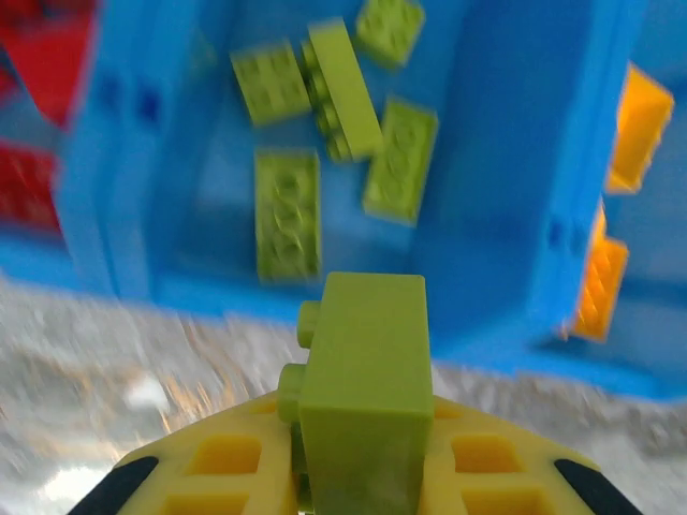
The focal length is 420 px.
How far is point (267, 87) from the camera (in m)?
0.208
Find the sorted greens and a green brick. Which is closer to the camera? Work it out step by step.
Sorted greens: at (288, 212), depth ≈ 21.3 cm
Green brick: at (365, 376), depth ≈ 6.2 cm
Comparison: 6.2 < 21.3
Closer to the camera: green brick
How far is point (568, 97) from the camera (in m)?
0.159
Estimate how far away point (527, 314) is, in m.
0.157
